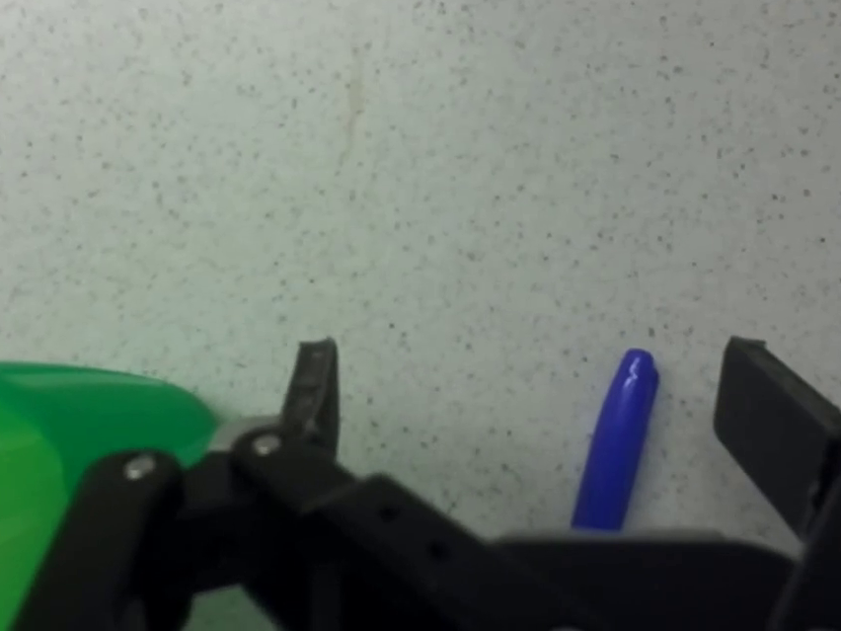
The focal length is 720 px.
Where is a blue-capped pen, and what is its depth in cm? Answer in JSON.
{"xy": [616, 444], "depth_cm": 19.5}
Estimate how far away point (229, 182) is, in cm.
20.8
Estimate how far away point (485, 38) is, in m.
0.202
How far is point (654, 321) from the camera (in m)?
0.200
